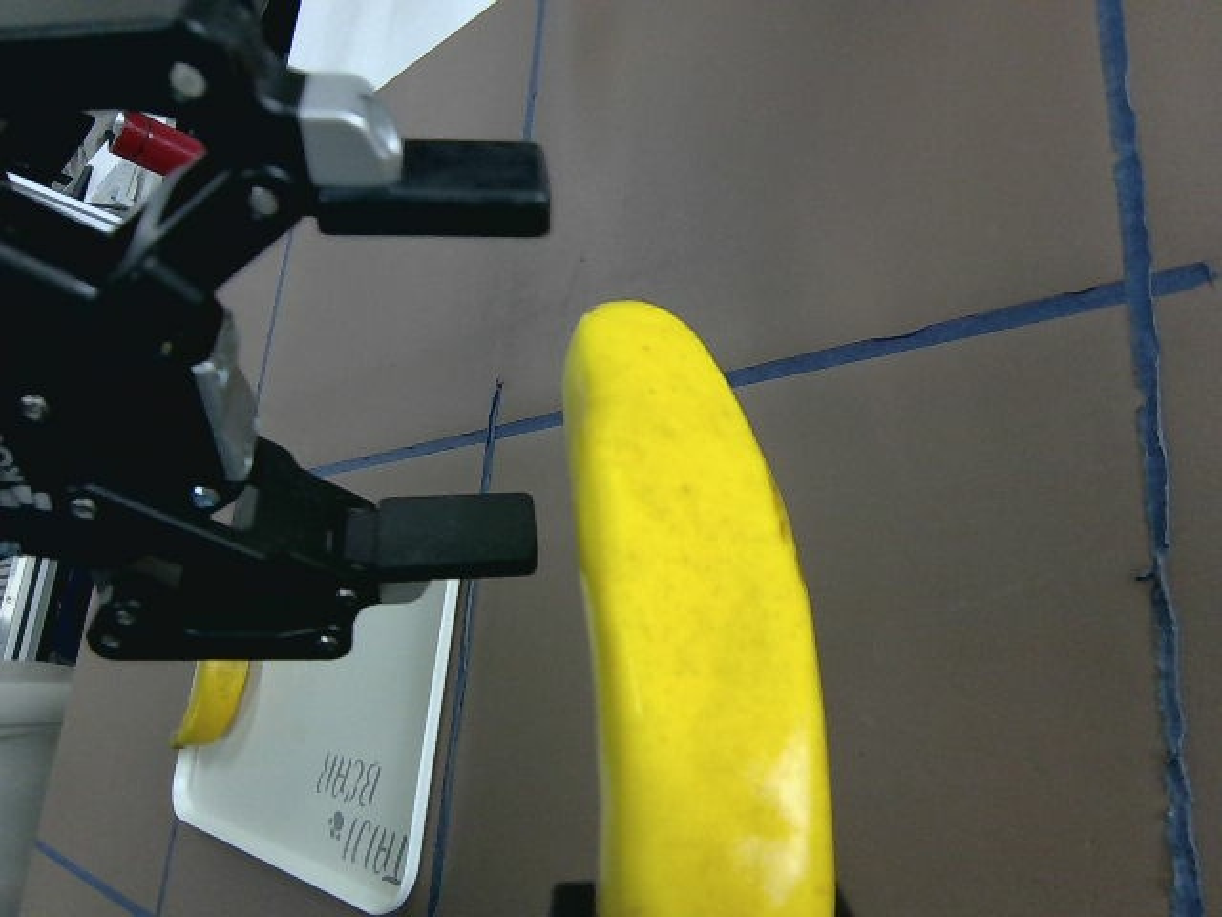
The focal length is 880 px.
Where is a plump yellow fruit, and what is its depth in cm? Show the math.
Location: (697, 606)
Edges: (589, 618), (809, 603)
Apparent span = sqrt((809 - 589)^2 + (618 - 603)^2) = 221 px
Actual span: about 3.1 cm
Depth = focal length * actual span / apparent span = 880 * 3.1 / 221 = 12.3 cm
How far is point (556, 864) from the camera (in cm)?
47.5
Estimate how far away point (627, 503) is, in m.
0.129
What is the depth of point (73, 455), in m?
0.179
